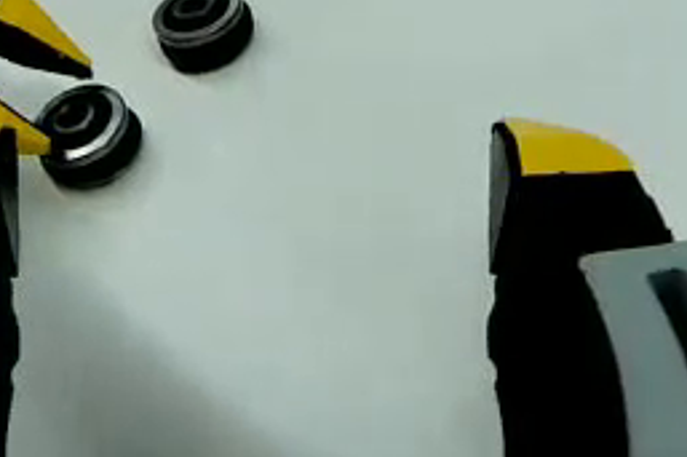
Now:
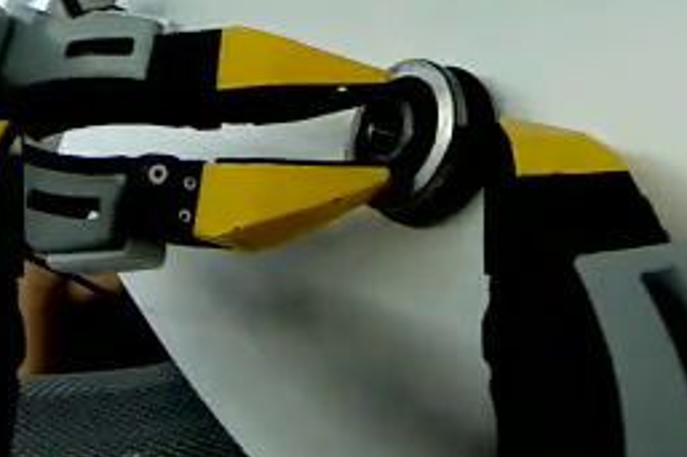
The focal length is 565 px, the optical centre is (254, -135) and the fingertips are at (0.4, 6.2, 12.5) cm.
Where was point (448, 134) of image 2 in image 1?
[102, 142]
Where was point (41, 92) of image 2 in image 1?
out of view
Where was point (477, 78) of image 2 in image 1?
[141, 127]
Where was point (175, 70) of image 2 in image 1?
out of view
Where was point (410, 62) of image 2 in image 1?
[109, 89]
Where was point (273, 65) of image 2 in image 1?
[29, 20]
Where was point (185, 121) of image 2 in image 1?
out of view
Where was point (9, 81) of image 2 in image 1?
out of view
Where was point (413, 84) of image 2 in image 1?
[103, 98]
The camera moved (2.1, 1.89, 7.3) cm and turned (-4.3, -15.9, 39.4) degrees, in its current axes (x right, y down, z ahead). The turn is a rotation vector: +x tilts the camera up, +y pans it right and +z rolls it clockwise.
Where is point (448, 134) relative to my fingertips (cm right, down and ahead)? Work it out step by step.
In image 1: (102, 142)
Lens distortion: too large to triangulate
Depth by eye ≈ 11.5 cm
Right of the camera ≈ 4.5 cm
Down from the camera ≈ 6.3 cm
From the fingertips = (right, down, depth) - fingertips = (4.5, 6.3, 11.5) - (0.4, 6.2, 12.5) = (4.1, 0.1, -1.0) cm
Is that point where the fingertips would close? maybe
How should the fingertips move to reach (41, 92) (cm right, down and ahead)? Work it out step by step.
In image 1: out of view, so can't triangulate
Depth by eye ≈ 15.8 cm
Right of the camera ≈ -6.7 cm
Down from the camera ≈ 7.1 cm
From the fingertips = (right, down, depth) - fingertips = (-6.7, 7.1, 15.8) - (0.4, 6.2, 12.5) = (-7.1, 0.9, 3.3) cm
Is that point where the fingertips would close? no
